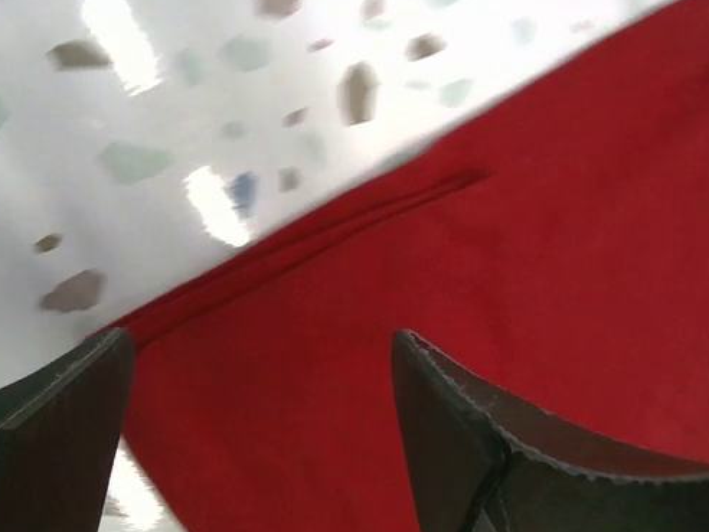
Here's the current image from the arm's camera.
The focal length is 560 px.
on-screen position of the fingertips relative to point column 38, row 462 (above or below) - Above.
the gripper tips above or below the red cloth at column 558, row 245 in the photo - Below.
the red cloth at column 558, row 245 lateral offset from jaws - 12.6 cm right.
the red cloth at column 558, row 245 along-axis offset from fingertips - 8.4 cm.
